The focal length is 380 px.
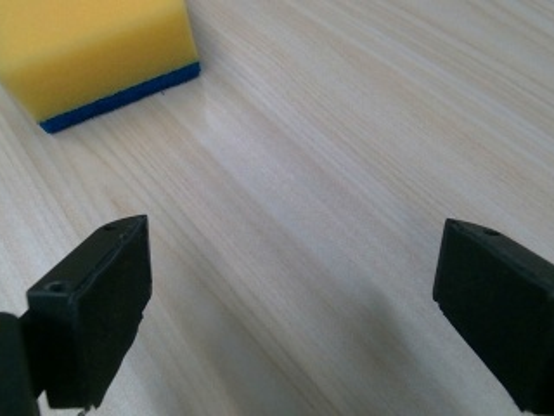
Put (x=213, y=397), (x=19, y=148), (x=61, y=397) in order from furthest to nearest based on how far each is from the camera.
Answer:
1. (x=19, y=148)
2. (x=213, y=397)
3. (x=61, y=397)

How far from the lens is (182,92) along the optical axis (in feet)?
0.522

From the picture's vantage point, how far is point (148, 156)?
146mm

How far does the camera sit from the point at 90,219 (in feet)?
0.444

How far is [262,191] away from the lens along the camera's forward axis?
141mm

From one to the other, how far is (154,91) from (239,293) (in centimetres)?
9.3

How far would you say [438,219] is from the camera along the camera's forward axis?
138 mm

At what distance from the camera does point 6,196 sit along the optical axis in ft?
0.453

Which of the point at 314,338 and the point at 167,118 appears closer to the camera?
the point at 314,338

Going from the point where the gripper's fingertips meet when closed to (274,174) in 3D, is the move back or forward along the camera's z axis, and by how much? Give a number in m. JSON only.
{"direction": "forward", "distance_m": 0.031}

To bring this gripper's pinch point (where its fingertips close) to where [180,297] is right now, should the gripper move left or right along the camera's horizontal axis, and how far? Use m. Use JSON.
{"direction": "left", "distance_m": 0.035}

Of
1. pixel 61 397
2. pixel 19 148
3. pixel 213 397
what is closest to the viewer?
pixel 61 397

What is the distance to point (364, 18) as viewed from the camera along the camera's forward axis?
0.176 meters

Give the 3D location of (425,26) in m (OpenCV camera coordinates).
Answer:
(0.067, -0.082, 0.174)

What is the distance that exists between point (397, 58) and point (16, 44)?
0.149 meters

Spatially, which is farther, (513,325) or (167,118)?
(167,118)

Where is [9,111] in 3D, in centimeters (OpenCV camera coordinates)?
(-11.5, -4.1, 15.4)

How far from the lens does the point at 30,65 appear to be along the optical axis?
0.123 metres

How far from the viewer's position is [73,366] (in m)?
0.061

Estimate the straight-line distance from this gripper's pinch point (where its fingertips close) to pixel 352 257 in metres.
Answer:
0.032

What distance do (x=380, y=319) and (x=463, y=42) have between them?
0.422 ft

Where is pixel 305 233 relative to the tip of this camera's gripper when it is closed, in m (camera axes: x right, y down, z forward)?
(0.008, 0.002, 0.022)

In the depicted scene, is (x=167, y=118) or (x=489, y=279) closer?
(x=489, y=279)

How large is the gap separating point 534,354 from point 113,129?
0.151 metres

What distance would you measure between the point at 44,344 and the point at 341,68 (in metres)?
0.149

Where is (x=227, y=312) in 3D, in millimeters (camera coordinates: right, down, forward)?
(-16, 34, 123)

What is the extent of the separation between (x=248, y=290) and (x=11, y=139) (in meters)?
0.117
